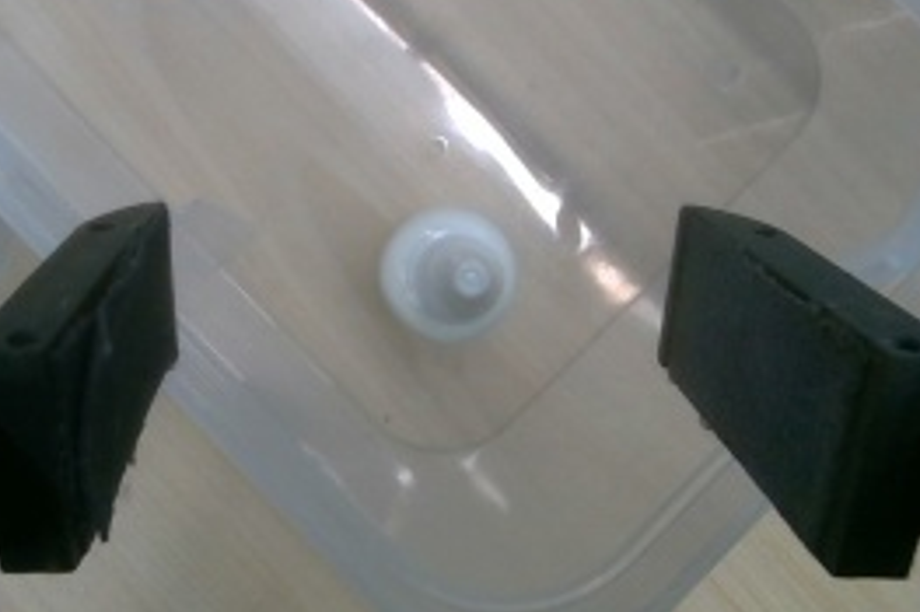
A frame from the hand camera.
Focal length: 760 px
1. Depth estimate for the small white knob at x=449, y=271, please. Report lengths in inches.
I'd say 8.8 in.
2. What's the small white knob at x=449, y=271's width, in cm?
3.9 cm or so.
